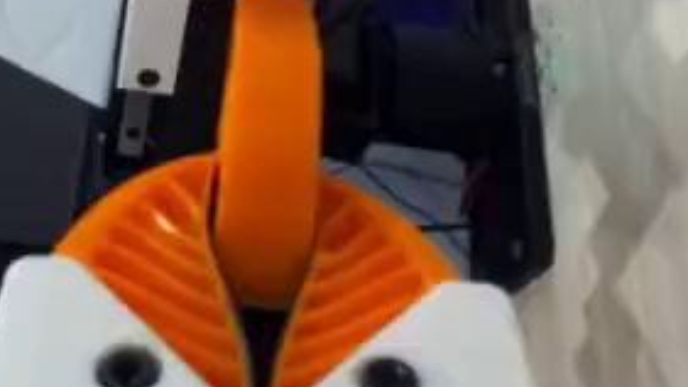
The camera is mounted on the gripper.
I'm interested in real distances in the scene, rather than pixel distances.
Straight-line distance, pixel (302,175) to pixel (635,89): 8.8 inches.
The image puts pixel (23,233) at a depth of 59.2 inches.
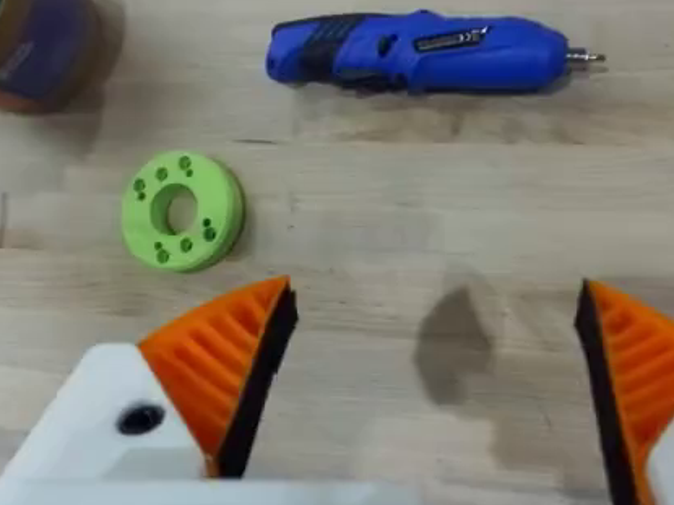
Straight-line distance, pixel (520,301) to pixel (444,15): 8.4 inches.
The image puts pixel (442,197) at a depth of 16.0 inches.
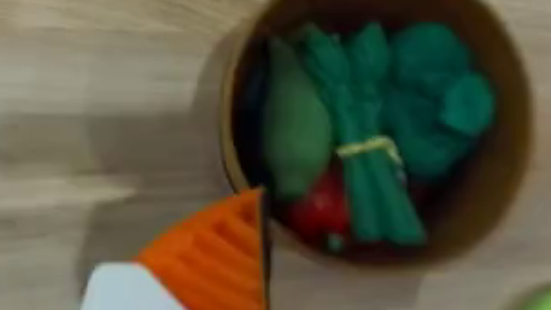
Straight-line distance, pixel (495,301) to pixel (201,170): 7.5 inches.
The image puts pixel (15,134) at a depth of 13.2 inches.
